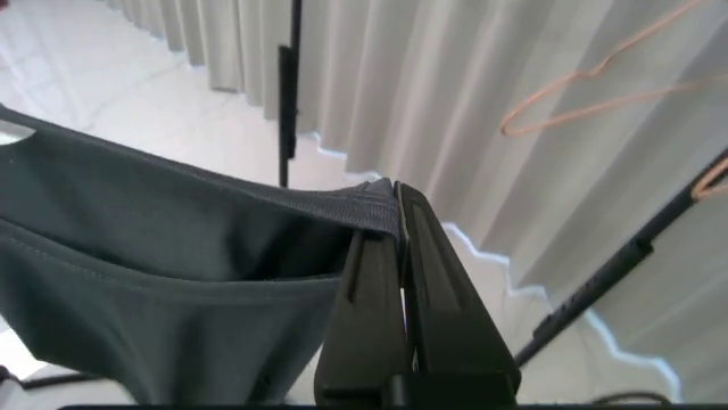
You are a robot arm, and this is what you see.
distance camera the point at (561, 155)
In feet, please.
about 3.5 ft
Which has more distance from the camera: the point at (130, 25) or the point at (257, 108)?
the point at (130, 25)
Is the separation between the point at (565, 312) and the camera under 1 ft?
no
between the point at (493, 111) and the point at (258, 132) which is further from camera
the point at (258, 132)
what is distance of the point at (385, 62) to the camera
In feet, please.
about 4.3 ft
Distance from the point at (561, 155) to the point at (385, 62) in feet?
about 2.2 ft
